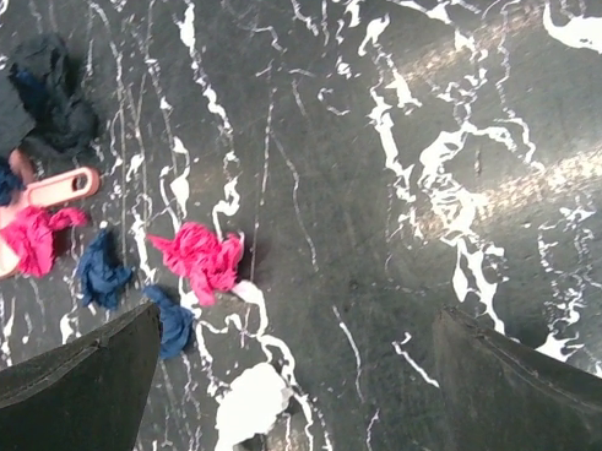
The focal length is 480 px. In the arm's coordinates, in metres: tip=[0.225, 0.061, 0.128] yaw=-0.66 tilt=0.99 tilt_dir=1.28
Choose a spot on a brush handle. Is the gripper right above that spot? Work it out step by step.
Brush handle: at (75, 184)
Where the gripper would land: (405, 297)
Error right in the picture ≈ -0.262 m
Error up in the picture ≈ 0.081 m
Picture right, in the arm's axes = (cos(yaw), sin(yaw)) = (cos(-0.66), sin(-0.66)) = (0.790, -0.613)
Picture up, in the arm's axes = (-sin(yaw), cos(yaw)) = (0.613, 0.790)
Move = error right * picture right + error up * picture up = -0.262 * (0.790, -0.613) + 0.081 * (0.613, 0.790) = (-0.157, 0.225) m
Goal = tip + move = (0.225, 0.061) + (-0.157, 0.225) = (0.068, 0.286) m
Distance to move = sqrt((-0.157)^2 + 0.225^2) = 0.274 m
Lined up (within 0.02 m)? 0.274 >= 0.02, so no
